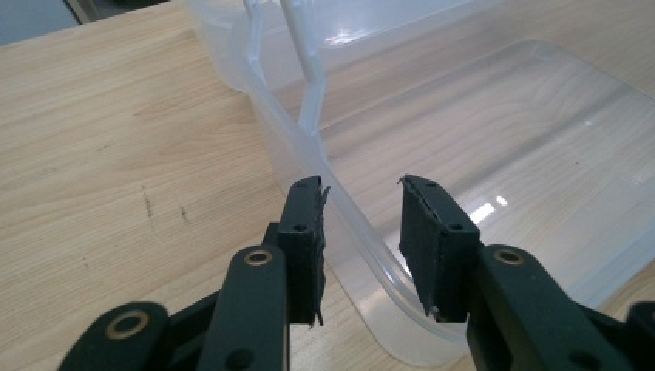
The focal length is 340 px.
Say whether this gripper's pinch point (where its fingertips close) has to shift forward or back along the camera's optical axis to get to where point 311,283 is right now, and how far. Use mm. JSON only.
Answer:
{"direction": "back", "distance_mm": 35}

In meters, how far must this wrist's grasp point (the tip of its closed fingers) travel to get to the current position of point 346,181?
0.123

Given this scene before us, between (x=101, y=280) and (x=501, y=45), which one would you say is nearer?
(x=101, y=280)

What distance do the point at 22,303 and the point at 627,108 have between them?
0.448 metres

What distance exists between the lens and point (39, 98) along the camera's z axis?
29.6 cm

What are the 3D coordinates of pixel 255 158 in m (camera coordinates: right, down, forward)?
(-0.053, -0.019, 0.250)

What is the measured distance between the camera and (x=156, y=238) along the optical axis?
213 mm

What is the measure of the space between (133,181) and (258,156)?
3.59 inches

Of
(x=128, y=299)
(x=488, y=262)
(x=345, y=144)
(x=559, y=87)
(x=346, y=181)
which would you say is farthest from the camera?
(x=559, y=87)

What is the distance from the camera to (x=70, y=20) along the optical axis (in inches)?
42.29

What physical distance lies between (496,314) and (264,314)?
0.139ft

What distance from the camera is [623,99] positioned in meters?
0.278

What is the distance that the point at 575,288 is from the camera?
188 mm

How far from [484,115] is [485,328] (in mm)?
239

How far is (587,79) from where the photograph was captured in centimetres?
29.4

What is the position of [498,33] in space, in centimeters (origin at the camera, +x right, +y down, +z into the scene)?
(17.6, -15.5, 34.0)

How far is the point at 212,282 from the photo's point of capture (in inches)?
7.70

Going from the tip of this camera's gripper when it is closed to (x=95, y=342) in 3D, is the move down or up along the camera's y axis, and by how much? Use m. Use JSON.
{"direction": "down", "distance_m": 0.018}

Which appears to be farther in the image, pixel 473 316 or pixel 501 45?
pixel 501 45

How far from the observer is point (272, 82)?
29.4 centimetres

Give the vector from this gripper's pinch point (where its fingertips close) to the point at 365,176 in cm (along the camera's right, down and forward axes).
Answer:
(1.7, -1.2, 12.5)

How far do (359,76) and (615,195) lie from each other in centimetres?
21.2

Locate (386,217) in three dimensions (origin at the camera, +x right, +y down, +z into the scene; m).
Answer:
(0.039, 0.021, 0.218)

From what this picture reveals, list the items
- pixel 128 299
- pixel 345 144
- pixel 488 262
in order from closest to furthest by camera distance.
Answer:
pixel 488 262, pixel 128 299, pixel 345 144

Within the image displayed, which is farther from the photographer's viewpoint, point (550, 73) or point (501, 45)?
point (501, 45)

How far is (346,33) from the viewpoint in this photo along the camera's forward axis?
346mm
